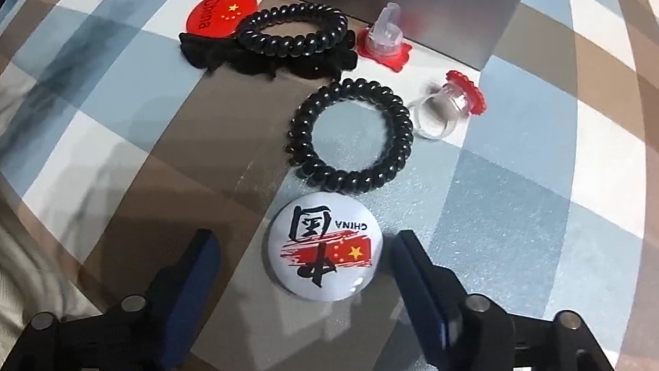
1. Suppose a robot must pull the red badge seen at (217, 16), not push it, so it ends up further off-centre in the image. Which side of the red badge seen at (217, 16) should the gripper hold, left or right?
left
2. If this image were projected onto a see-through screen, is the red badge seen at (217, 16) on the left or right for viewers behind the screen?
right
